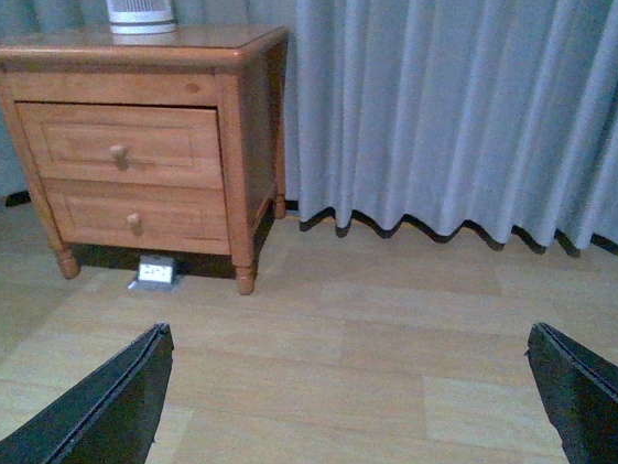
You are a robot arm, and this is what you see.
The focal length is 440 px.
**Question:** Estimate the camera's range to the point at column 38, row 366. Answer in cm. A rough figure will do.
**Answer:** 79 cm

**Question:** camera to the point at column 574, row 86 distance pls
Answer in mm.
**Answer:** 867 mm

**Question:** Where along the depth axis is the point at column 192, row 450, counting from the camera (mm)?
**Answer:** 646 mm

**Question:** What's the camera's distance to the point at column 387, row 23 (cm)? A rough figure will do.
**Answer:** 88 cm

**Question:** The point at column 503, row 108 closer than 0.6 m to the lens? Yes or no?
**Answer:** no

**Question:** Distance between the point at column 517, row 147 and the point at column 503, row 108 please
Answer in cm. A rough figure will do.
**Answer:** 9 cm

